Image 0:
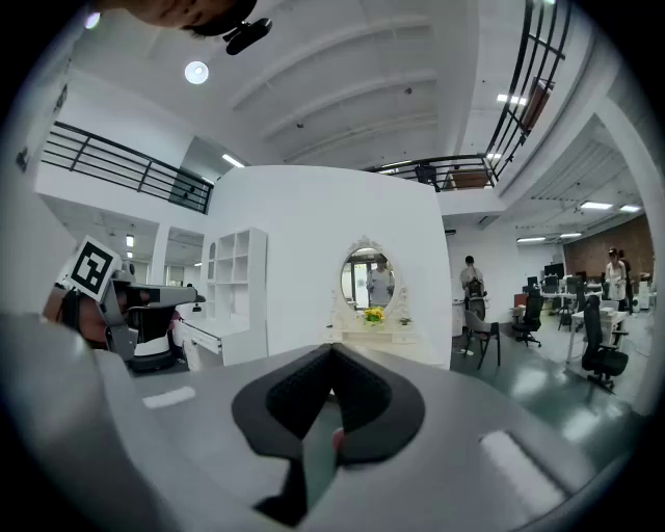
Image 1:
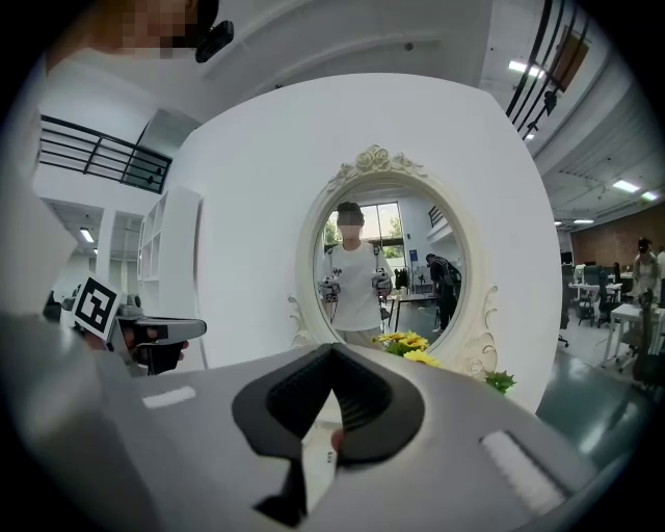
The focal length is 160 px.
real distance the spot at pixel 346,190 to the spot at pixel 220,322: 3.2 ft
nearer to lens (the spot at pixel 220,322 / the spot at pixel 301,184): The spot at pixel 301,184
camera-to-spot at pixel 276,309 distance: 2.1 ft
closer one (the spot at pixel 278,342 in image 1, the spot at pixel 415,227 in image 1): The spot at pixel 415,227 in image 1
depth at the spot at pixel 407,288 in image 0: 3.9 ft
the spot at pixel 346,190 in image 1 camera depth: 1.5 ft
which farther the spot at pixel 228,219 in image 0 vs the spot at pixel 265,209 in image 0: The spot at pixel 228,219 in image 0
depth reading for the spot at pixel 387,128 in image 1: 1.5 ft
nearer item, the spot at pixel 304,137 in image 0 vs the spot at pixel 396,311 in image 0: The spot at pixel 396,311 in image 0
